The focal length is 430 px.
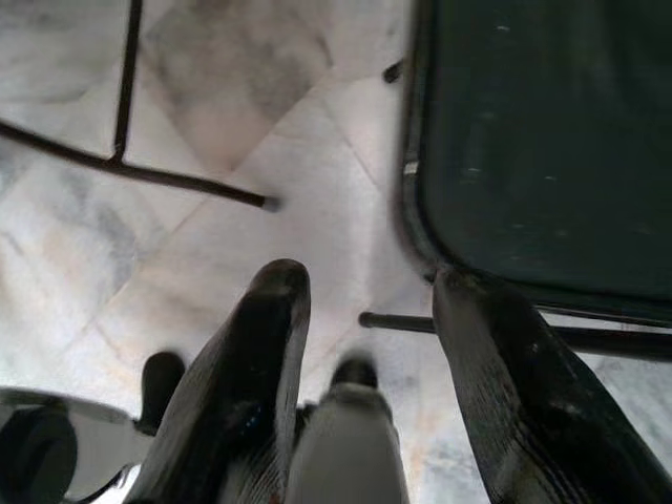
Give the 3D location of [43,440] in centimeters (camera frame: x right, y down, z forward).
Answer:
(-21.8, 14.2, 31.6)

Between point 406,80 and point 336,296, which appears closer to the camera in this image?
point 406,80

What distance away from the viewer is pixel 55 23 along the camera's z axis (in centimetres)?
86.4

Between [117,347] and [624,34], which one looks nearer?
[624,34]

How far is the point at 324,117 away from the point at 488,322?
686 millimetres

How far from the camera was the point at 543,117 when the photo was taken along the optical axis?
0.845ft

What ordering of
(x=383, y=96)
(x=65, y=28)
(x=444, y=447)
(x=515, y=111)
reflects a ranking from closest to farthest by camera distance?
1. (x=515, y=111)
2. (x=444, y=447)
3. (x=383, y=96)
4. (x=65, y=28)

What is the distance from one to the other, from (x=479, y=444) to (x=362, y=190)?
624 mm

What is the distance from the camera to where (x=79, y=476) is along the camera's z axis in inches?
13.56

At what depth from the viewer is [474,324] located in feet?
0.254

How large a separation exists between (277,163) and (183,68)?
0.263 m

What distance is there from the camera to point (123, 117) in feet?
1.932

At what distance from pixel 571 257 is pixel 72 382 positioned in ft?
2.391

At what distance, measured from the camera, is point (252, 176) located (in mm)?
707

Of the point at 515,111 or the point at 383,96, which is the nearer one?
the point at 515,111

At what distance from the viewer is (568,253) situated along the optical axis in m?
0.244

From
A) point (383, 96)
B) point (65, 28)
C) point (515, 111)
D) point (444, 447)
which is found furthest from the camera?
point (65, 28)

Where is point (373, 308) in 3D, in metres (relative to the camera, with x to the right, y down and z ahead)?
(0.056, 0.091, 0.657)

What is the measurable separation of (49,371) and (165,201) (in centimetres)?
32.6

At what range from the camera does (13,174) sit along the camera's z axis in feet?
2.474

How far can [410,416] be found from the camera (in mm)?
632

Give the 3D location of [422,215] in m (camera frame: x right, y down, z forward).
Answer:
(0.052, -0.020, 0.255)

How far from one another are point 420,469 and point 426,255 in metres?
0.492
